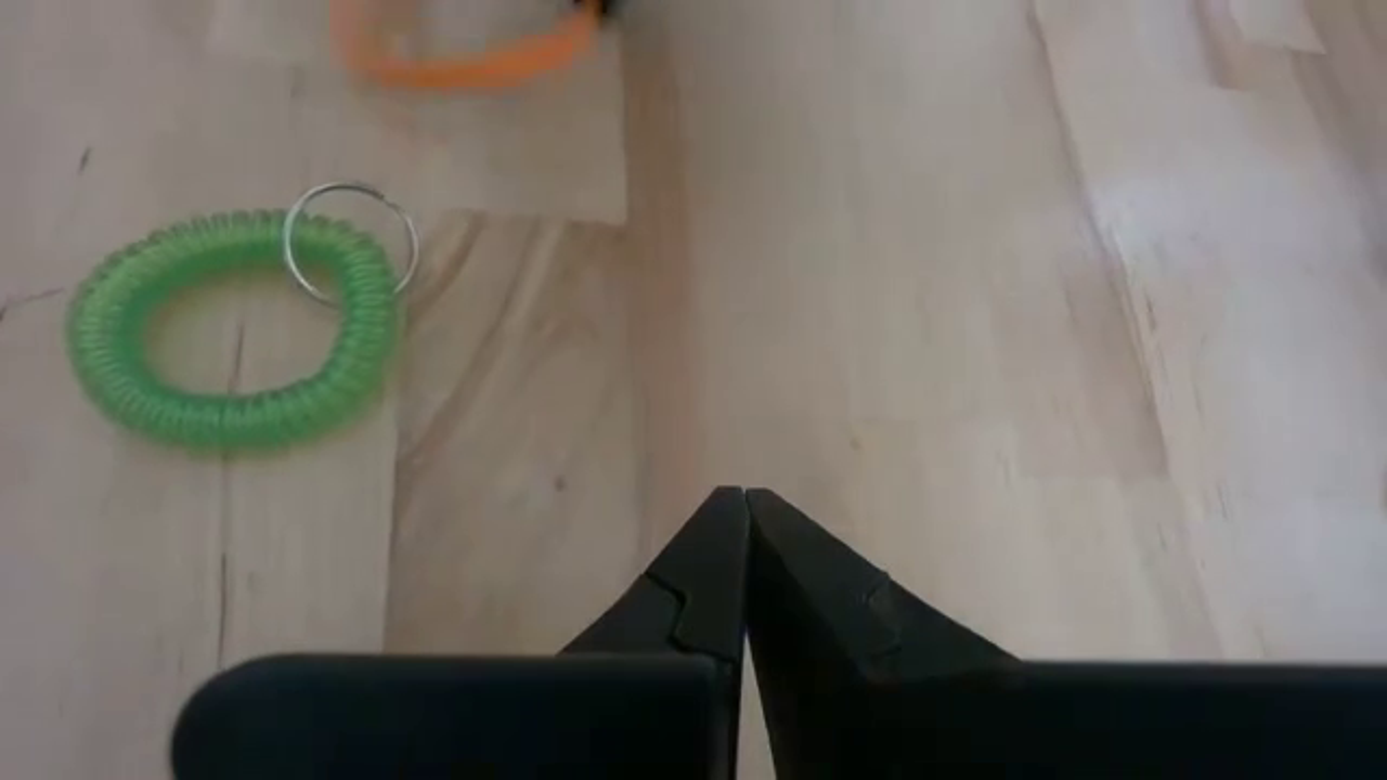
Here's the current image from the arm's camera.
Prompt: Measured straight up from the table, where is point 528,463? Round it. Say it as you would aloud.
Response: Zero inches.

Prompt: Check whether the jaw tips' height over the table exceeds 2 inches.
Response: No.

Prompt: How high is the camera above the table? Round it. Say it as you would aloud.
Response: Five inches.

